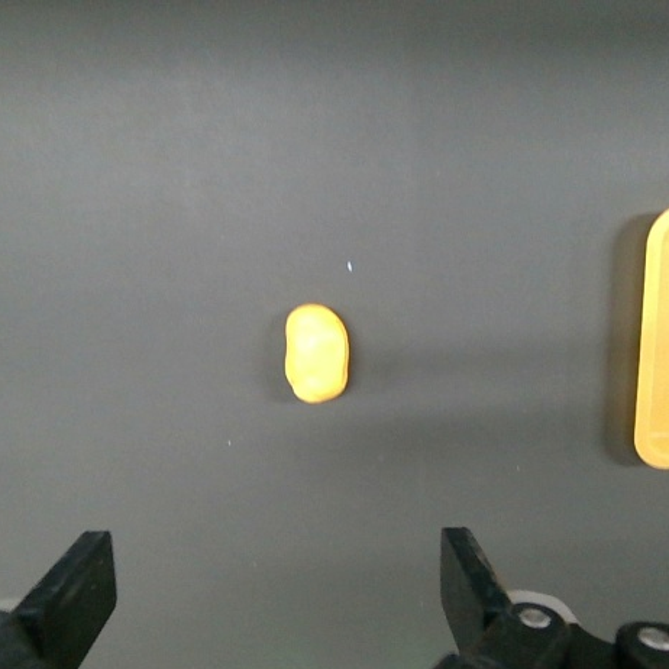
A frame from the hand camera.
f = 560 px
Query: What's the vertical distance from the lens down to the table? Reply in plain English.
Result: The camera is 21.3 inches above the table.
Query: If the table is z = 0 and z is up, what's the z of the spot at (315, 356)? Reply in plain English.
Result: The spot at (315, 356) is 1.7 inches above the table.
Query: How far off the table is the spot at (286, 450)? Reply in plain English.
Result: The spot at (286, 450) is 0.0 inches above the table.
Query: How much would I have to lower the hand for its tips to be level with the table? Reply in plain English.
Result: To bring its tips level with the table, the hand must descend 15.4 inches.
